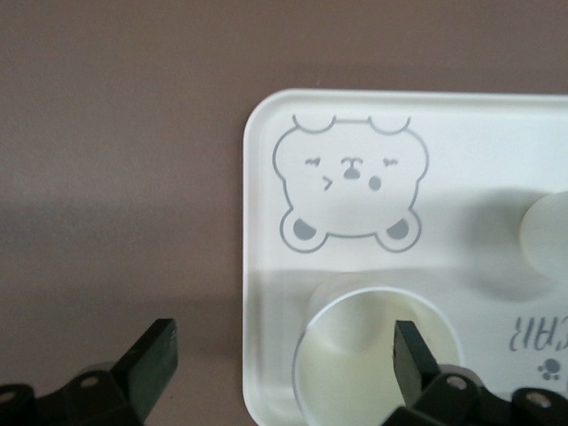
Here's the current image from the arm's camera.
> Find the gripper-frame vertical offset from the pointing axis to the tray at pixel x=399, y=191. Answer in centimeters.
Move the gripper 6.1 cm up.
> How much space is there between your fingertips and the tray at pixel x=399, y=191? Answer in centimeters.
12.8 cm, roughly.
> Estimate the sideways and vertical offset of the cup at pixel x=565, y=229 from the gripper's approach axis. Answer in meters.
You'd move 0.155 m right and 0.042 m up.
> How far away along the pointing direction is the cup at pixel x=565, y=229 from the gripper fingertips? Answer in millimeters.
Around 46 mm to go.
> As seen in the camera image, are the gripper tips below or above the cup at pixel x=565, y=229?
The gripper tips appear below the cup at pixel x=565, y=229 in the camera image.
